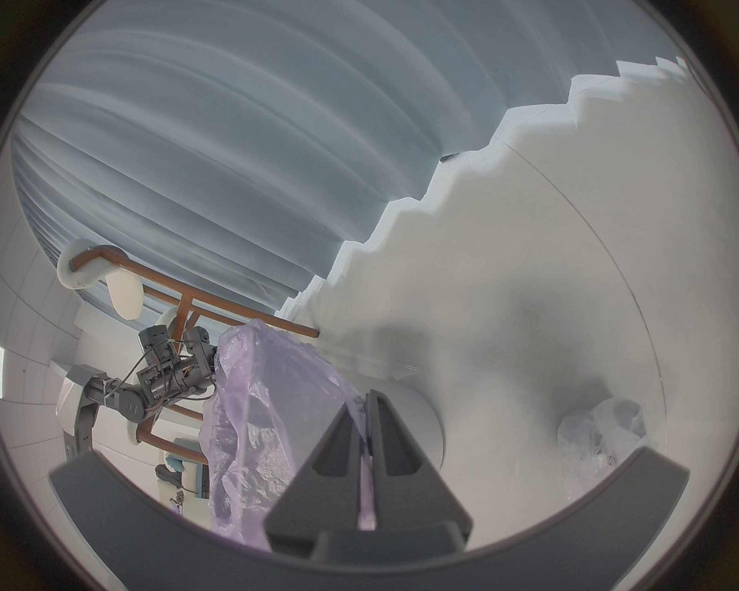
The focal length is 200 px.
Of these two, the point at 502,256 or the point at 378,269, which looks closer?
the point at 502,256

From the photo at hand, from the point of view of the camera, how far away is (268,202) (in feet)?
1.698

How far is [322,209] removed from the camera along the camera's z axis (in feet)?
1.501

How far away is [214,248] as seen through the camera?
57.7 cm

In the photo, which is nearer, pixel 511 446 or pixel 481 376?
pixel 511 446

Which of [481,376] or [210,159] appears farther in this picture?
[210,159]

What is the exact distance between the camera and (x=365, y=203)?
0.502 metres

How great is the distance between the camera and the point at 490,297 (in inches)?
9.90

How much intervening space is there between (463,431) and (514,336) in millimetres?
134

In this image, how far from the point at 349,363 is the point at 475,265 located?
0.325 meters

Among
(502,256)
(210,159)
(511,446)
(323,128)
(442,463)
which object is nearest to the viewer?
(511,446)

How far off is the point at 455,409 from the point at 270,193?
0.660 metres

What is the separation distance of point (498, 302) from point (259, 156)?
0.540 meters

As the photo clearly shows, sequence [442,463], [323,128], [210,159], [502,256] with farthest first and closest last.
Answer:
[210,159]
[323,128]
[502,256]
[442,463]

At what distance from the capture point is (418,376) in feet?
0.957

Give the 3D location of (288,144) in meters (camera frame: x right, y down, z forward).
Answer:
(-0.183, -0.356, 0.370)

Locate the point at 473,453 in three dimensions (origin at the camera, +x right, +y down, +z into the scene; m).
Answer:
(0.127, 0.188, 0.184)

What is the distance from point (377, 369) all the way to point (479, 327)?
200 mm

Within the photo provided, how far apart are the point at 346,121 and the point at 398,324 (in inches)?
15.26

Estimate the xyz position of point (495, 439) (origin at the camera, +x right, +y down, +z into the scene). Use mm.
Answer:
(147, 162, 174)

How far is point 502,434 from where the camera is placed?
171 millimetres

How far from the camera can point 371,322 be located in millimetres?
434

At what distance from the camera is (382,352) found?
372 mm
